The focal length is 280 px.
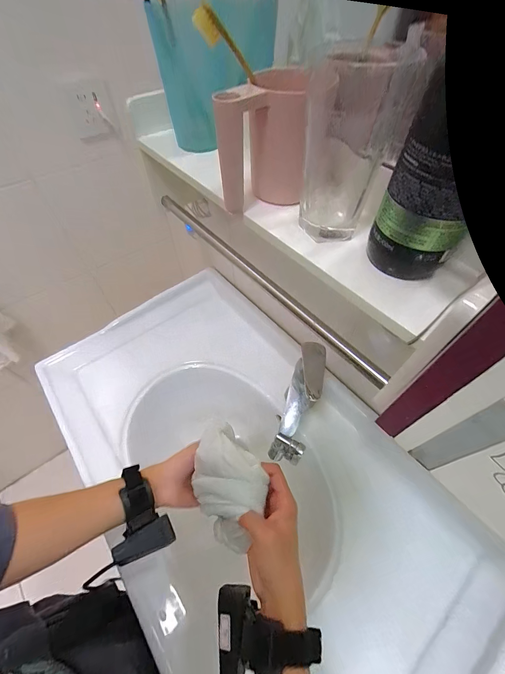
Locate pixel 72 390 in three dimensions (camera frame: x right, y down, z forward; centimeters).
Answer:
(-38.3, 11.4, 59.6)

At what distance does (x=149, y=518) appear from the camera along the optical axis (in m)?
0.36

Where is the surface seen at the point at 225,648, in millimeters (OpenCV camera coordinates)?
(-26, 298, 269)

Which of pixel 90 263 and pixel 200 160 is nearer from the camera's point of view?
pixel 200 160

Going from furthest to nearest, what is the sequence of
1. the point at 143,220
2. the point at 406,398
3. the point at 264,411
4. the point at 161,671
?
the point at 143,220 > the point at 264,411 > the point at 161,671 > the point at 406,398

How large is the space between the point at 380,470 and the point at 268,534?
0.31 metres

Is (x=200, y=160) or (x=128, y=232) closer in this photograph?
(x=200, y=160)

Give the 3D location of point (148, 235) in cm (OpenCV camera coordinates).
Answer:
(-26.4, -25.8, 71.5)

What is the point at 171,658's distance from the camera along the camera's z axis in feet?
1.18

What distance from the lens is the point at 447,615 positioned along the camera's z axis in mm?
378

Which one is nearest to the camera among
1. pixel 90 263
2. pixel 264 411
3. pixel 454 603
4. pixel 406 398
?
pixel 406 398

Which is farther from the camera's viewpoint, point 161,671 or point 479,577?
point 479,577

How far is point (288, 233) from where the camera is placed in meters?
0.28

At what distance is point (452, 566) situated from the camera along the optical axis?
0.41 meters

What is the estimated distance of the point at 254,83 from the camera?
240 mm

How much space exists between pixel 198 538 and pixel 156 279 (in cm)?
63.7

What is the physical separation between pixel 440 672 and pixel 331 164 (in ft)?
1.97

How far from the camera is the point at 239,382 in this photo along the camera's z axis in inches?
24.42

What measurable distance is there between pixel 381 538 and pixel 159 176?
73.4 cm

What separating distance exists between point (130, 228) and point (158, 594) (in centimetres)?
73.9

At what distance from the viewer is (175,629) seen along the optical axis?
1.261 ft

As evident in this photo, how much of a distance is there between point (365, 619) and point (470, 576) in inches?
6.22

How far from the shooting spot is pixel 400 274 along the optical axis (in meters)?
0.24
